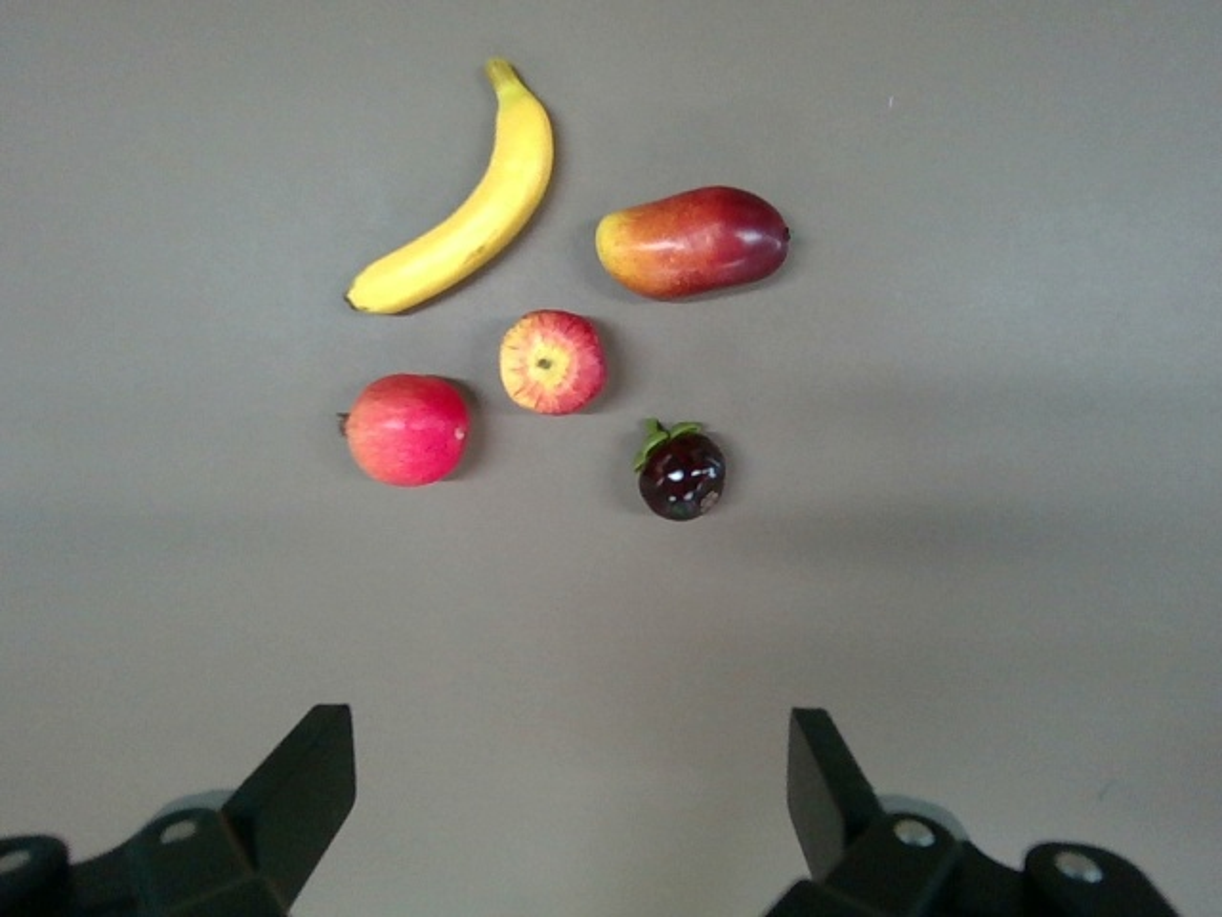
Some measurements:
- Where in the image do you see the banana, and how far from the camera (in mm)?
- (497,207), 473 millimeters
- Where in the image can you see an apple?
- (550,362)
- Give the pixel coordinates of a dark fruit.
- (682,474)
